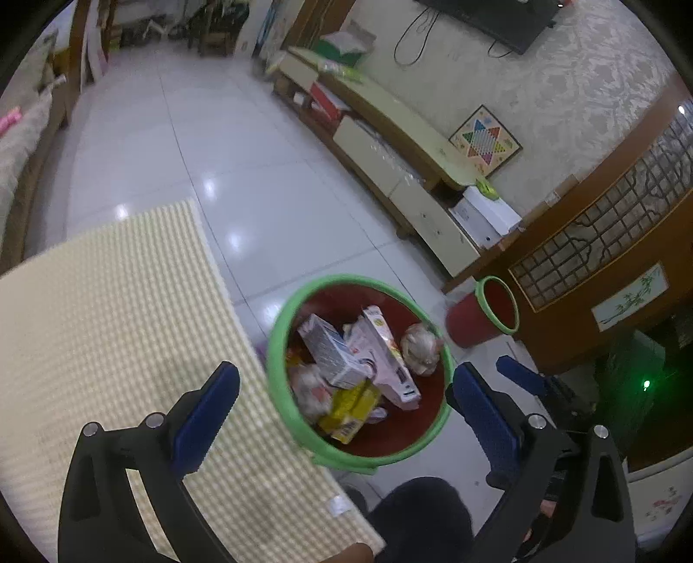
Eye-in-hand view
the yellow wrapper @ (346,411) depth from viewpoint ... 36.3cm
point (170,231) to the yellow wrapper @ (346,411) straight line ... 35.2cm
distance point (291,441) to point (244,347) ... 11.2cm
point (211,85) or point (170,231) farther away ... point (211,85)
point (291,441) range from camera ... 23.8cm
